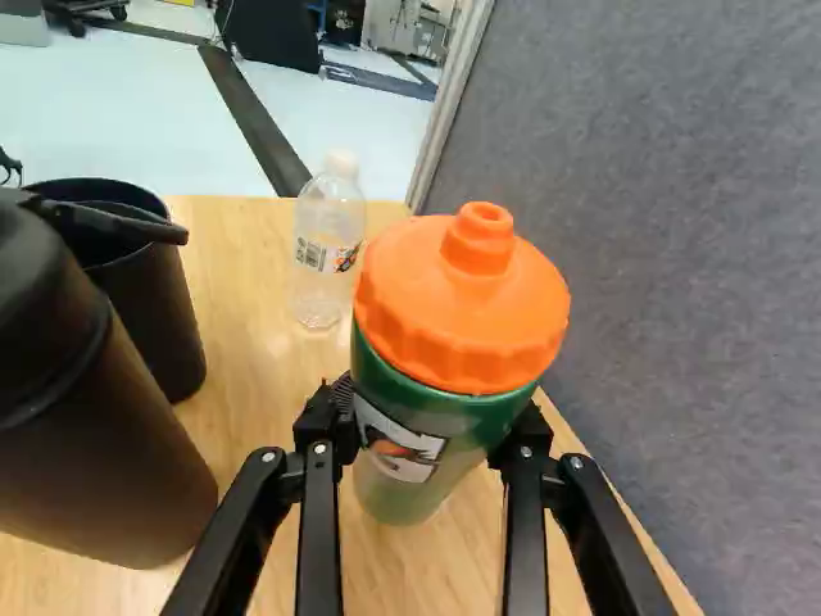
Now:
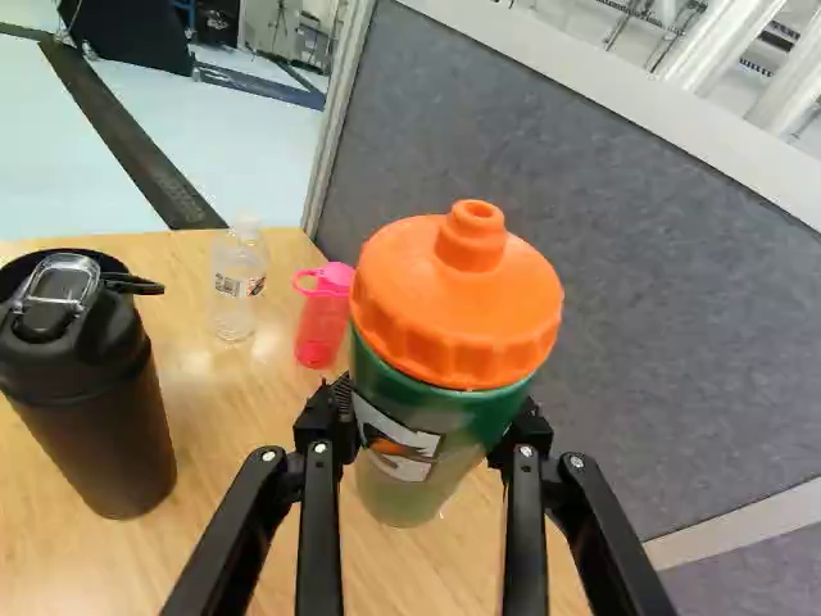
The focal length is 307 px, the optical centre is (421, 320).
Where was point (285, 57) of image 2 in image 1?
[403, 52]
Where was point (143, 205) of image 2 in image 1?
[266, 189]
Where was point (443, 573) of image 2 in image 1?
out of view
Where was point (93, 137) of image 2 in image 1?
[233, 128]
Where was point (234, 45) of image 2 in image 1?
[358, 44]
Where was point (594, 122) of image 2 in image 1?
out of view
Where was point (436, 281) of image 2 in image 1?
moved
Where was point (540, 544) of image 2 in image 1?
on the gripper
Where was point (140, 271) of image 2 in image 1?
[231, 237]
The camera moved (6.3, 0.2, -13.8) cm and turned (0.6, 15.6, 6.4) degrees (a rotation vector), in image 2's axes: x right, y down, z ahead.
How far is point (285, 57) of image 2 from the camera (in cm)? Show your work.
In image 1: (403, 52)
Lens distortion: small
With the camera's turn undone = (403, 52) rotated by (-0.6, -15.6, -6.4) degrees = (284, 48)
Shift in y = 48 − 57 = -9 px, too small to triangulate
Depth by eye ≈ 473.3 cm
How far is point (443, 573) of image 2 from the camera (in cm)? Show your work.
In image 1: out of view, so can't triangulate
Depth by eye ≈ 36.5 cm
